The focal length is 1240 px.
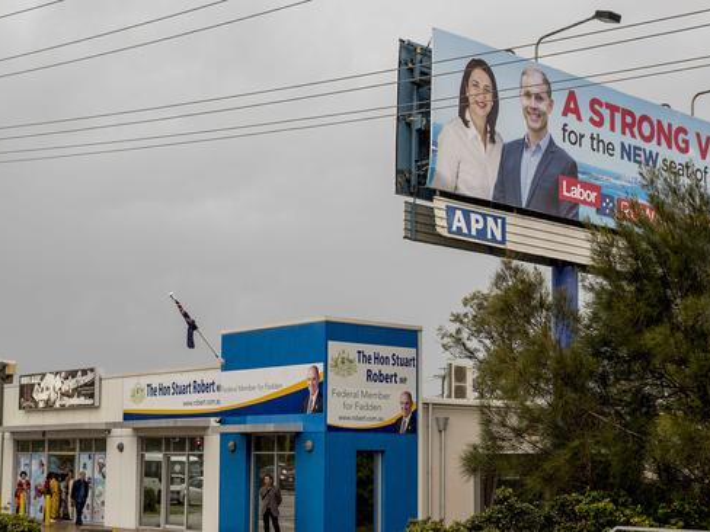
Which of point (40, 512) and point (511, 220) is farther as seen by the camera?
point (40, 512)

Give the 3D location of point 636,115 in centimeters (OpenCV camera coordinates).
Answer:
(781, -418, 3432)

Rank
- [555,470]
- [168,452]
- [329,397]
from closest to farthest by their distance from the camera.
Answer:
[555,470] → [329,397] → [168,452]

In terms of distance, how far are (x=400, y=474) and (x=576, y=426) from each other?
8.44m

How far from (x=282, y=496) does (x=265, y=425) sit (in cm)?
184

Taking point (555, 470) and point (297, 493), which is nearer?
point (555, 470)

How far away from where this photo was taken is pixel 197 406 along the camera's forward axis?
31623 millimetres

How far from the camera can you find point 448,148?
28.6 m

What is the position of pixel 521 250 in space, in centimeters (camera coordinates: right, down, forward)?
(404, -37, 3005)

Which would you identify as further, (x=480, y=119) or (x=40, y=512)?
(x=40, y=512)

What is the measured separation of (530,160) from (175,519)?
13.2 m

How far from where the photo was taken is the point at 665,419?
62.0ft

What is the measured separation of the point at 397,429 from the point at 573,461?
8.29 metres

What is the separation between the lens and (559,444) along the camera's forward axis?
2135 cm

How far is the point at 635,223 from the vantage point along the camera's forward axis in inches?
859

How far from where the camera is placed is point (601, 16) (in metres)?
29.8

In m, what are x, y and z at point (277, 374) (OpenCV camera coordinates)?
(-1.82, 2.54, 29.08)

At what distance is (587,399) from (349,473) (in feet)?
27.2

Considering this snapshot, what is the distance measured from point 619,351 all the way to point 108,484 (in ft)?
61.5

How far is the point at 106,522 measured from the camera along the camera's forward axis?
3502 cm

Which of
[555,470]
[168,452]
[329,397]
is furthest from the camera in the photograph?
[168,452]

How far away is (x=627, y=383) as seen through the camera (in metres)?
21.1

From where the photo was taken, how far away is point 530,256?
31126 mm
